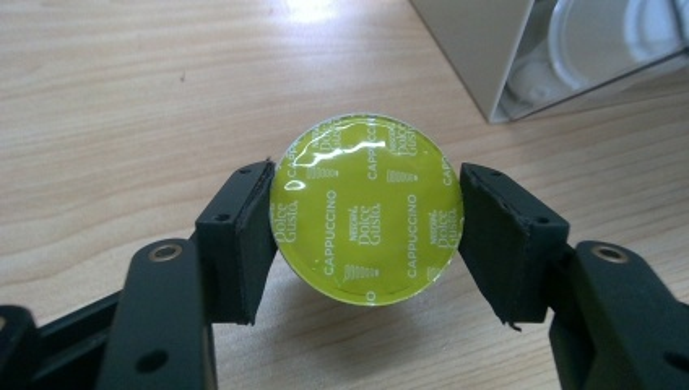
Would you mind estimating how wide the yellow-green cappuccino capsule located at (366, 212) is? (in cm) 4.8 cm
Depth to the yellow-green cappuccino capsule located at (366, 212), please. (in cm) 8.6 cm
